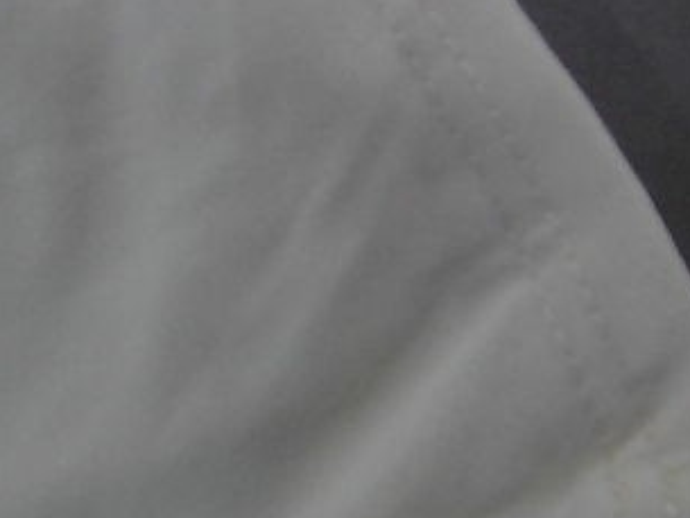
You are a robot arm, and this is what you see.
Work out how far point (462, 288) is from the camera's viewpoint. Estimated at 15.3 cm.
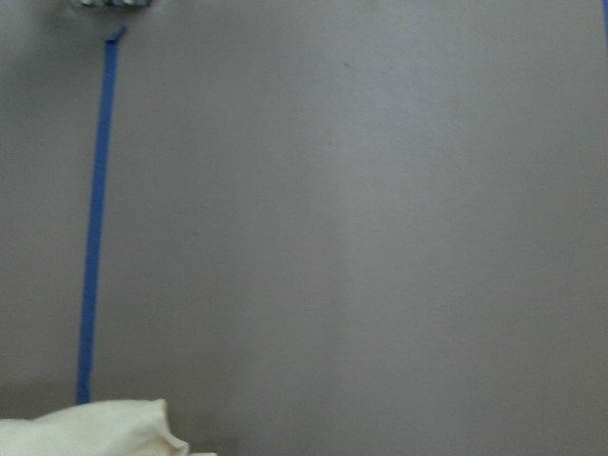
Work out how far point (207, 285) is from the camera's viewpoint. Estimated at 32.2 cm.
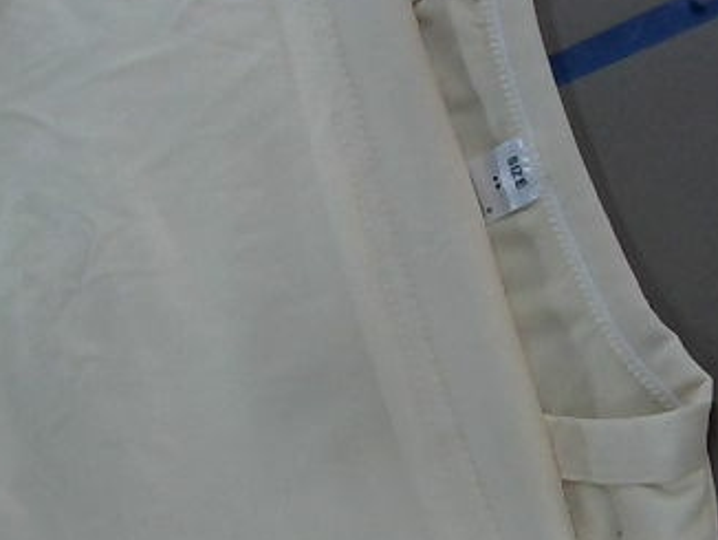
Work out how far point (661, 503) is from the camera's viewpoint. Estimated at 26.6 cm.
